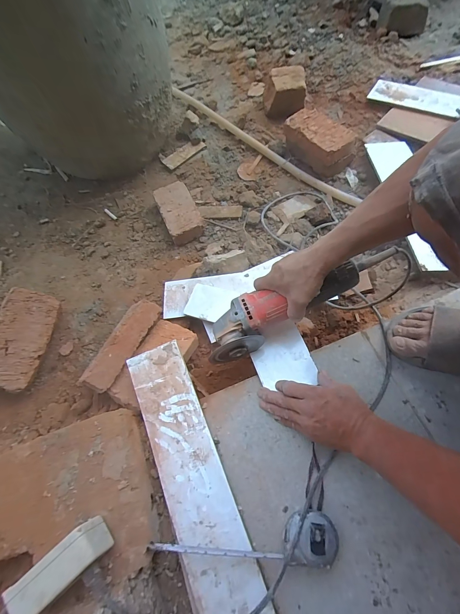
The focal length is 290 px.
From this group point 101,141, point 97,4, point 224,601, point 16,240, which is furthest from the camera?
point 16,240

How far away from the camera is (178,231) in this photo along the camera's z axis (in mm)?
726

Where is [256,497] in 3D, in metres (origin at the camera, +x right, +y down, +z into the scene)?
(0.039, 0.275, 0.417)

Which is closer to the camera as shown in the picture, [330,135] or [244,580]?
[244,580]

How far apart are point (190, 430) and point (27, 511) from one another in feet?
0.808

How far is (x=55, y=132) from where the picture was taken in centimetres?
70.7

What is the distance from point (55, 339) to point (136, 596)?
1.589 feet

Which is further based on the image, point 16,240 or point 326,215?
point 16,240

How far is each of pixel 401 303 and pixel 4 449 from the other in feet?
2.694

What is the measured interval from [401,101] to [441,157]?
953 mm

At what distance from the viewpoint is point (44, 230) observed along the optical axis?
83.3cm

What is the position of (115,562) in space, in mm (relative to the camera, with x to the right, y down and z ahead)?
(-146, 327, 370)

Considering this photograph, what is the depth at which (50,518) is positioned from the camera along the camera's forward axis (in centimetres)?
39.6

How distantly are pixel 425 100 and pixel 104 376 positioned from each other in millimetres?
1200

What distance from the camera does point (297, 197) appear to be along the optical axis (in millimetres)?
810

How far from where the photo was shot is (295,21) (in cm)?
115.4

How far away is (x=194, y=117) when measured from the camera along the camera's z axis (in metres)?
0.949

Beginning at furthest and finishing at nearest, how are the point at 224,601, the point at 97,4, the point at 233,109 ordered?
the point at 233,109 → the point at 97,4 → the point at 224,601

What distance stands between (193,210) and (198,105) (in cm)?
52.9

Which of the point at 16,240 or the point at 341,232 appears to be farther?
the point at 16,240

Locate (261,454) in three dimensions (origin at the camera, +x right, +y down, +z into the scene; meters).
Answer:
(0.048, 0.225, 0.441)

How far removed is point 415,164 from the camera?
33.2 cm

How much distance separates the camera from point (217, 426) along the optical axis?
0.463 m
